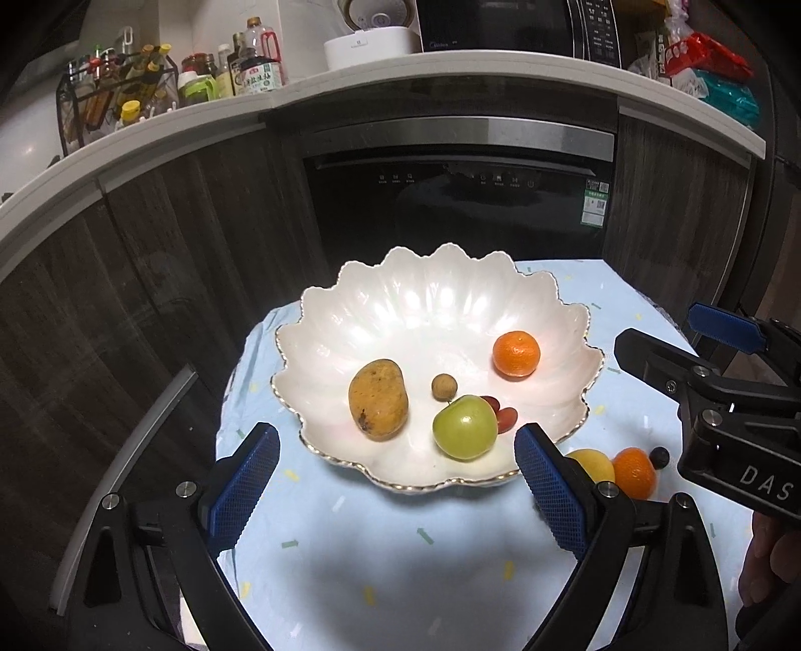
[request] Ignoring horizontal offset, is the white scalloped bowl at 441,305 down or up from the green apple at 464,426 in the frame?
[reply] Up
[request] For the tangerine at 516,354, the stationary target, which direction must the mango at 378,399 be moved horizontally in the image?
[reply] Right
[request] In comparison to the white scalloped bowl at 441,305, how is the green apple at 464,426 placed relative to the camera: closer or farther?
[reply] Closer
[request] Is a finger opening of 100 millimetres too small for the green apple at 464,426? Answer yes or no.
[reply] No
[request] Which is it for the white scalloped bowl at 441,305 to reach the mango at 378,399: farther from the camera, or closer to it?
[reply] Closer
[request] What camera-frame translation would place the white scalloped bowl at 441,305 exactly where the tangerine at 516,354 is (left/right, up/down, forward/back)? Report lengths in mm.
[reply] 55 millimetres right, 52 millimetres down and 93 millimetres back
